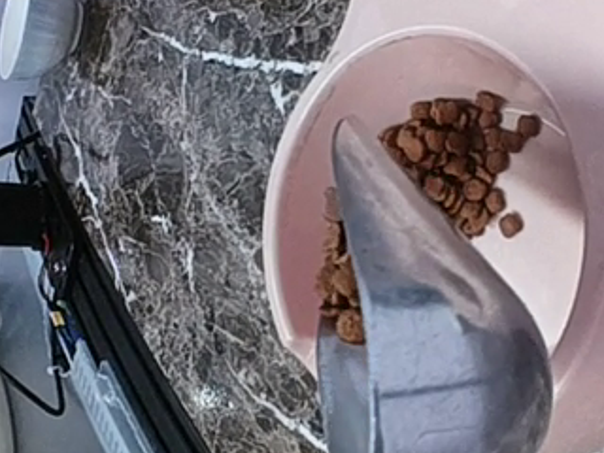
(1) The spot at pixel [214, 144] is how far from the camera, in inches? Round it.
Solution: 15 inches.
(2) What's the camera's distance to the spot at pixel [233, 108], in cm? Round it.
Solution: 36 centimeters.
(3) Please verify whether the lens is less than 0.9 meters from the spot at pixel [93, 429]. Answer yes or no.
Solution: Yes.
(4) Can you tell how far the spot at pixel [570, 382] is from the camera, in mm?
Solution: 146 millimeters.
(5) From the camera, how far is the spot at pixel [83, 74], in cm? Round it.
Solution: 57 centimeters.
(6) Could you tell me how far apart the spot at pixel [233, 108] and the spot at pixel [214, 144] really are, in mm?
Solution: 26 millimeters.
